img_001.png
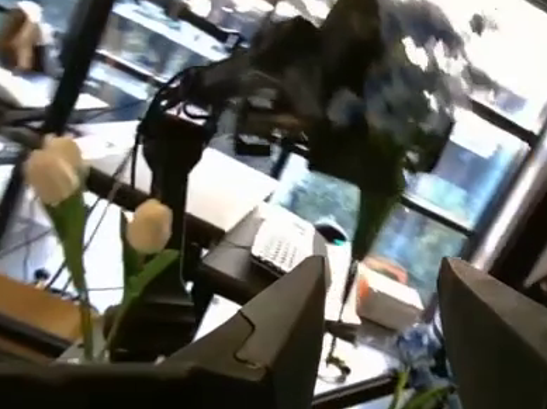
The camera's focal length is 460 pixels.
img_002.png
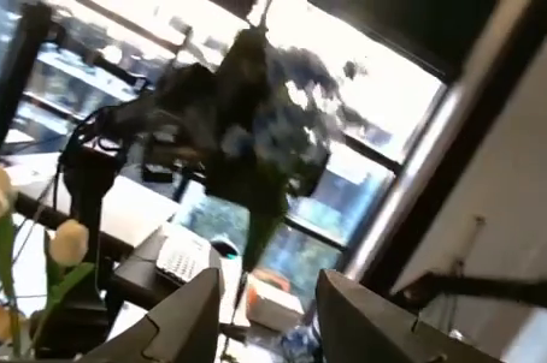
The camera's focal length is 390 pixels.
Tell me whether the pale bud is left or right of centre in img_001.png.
left
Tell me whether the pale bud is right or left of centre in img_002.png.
left
